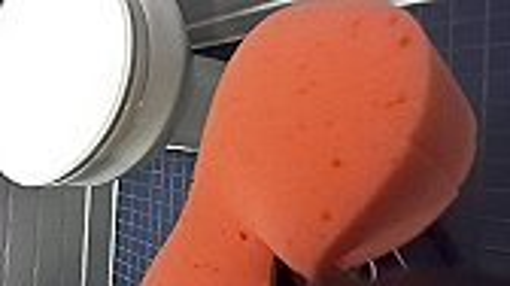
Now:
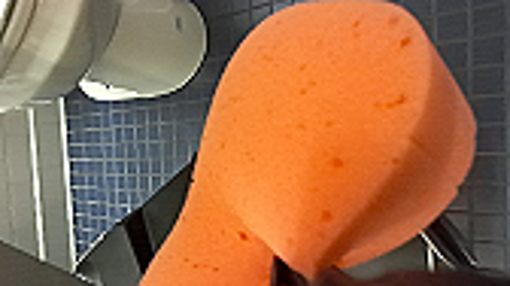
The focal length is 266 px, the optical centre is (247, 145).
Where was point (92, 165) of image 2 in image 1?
[138, 204]
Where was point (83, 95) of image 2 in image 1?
hidden
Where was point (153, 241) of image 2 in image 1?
out of view
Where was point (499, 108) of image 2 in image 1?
out of view
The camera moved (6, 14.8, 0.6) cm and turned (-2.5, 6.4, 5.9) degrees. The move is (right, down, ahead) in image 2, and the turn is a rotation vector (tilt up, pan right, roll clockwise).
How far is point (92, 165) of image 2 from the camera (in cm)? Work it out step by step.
In image 1: (138, 204)
Lens distortion: small
Without the rotation = (138, 204) rotated by (2.5, -6.4, -5.9) degrees = (109, 208)
Parallax in y = 208 - 165 = 43 px
Pixels from centre = 208 - 145 = 63 px
Depth = (focal length × move down - pixels from centre × move ahead) / parallax = (266 × 14.8 - 63 × 0.6) / 43 = (3936.8 - 37.8) / 43 = 3899 / 43 = 90.7 cm
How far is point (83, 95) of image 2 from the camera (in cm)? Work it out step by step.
In image 1: hidden, so can't triangulate
Depth ≈ 90.7 cm
